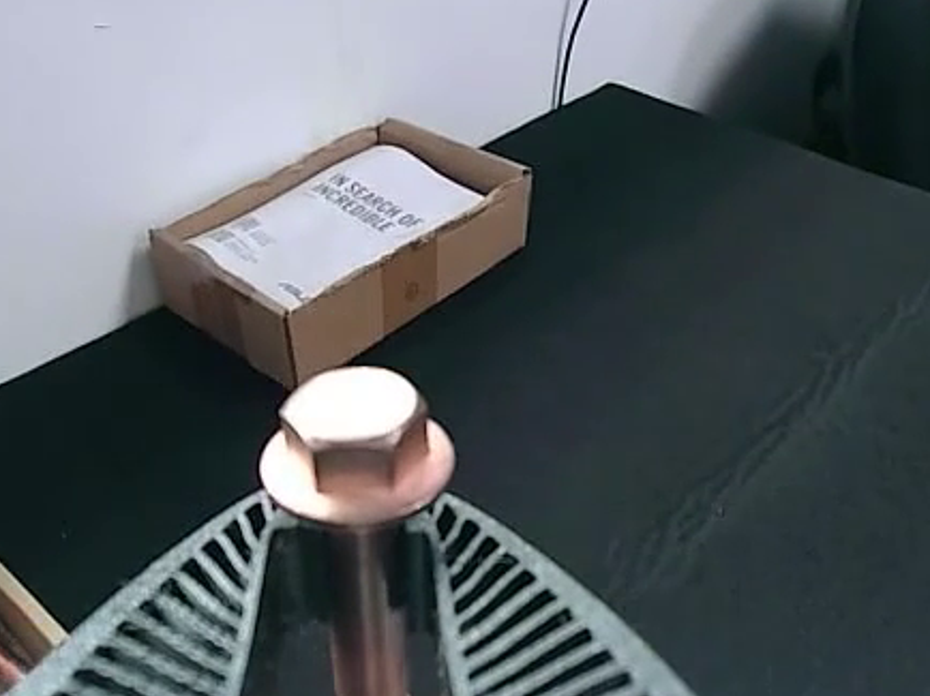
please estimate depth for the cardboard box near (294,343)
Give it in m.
0.440
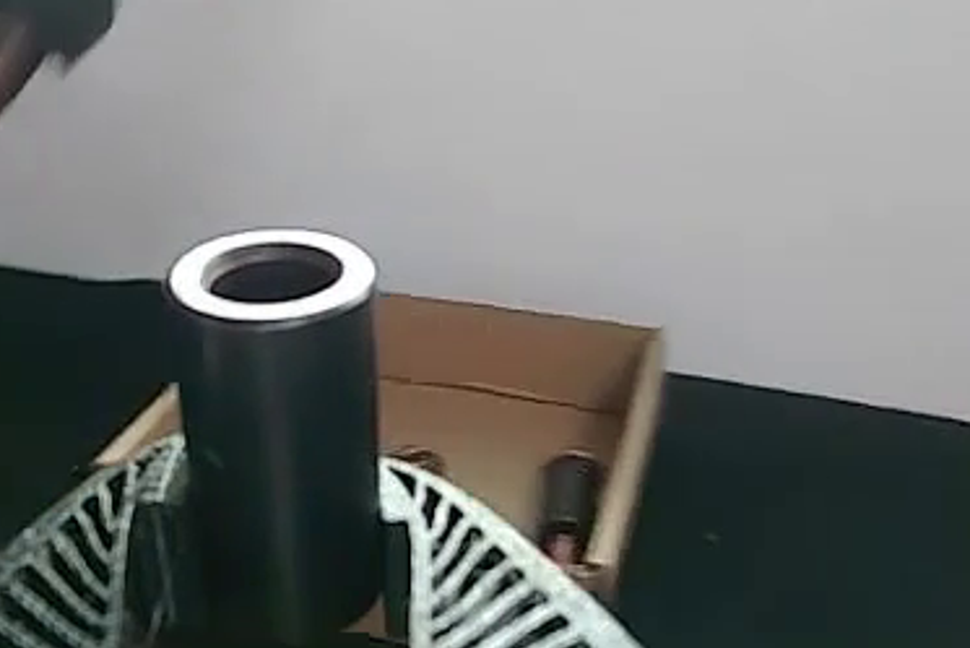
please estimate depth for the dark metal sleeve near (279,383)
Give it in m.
0.112
